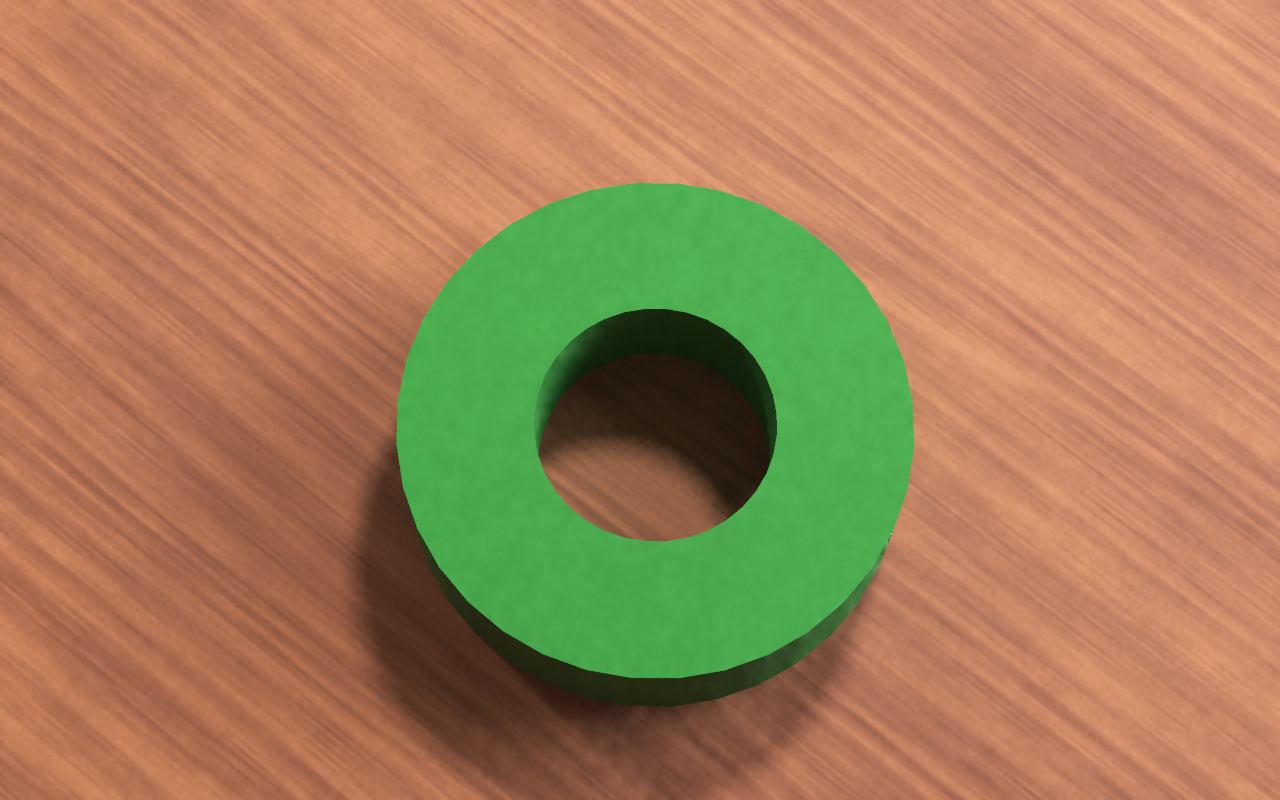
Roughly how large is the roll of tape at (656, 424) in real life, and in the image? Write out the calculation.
True size ≈ 7.0 cm
Opposite edges: (561, 687), (740, 197)
Size in pixels = √((740 − 561)² + (687 − 197)²) = 522 px
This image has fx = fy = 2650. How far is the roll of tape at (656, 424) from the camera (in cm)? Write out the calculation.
Distance from the camera = focal length × true size ÷ size in pixels = 2650 × 7.0 ÷ 522 = 35.5 cm
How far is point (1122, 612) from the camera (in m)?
0.361
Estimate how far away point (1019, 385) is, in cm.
37.1
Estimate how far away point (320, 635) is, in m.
0.359
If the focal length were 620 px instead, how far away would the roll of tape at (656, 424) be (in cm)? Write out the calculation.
Distance from the camera = focal length × true size ÷ size in pixels = 620 × 7.0 ÷ 522 = 8.3 cm
